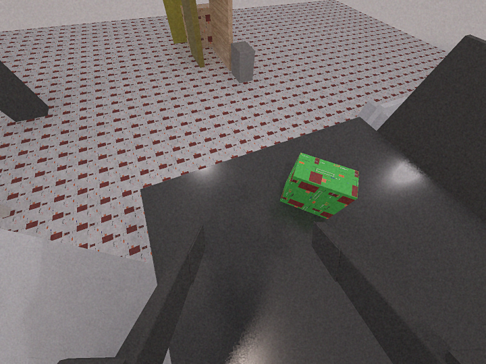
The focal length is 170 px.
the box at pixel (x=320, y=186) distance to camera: 25.1 centimetres.
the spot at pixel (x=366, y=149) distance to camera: 41.5 centimetres.
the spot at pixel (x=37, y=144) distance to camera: 153.3 centimetres.
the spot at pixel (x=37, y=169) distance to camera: 139.8 centimetres.
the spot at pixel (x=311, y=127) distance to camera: 180.7 centimetres.
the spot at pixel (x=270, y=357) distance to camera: 22.0 centimetres.
